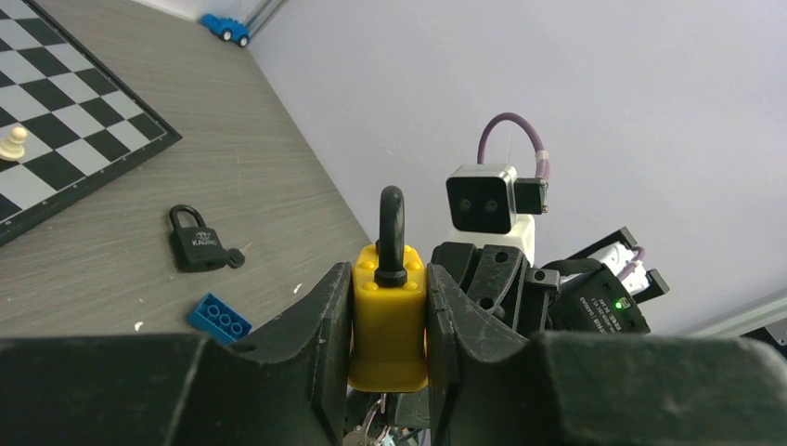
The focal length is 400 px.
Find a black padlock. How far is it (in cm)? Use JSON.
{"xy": [200, 255], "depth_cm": 45.5}
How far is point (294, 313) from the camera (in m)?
0.096
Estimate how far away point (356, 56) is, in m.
0.836
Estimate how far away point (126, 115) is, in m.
0.488
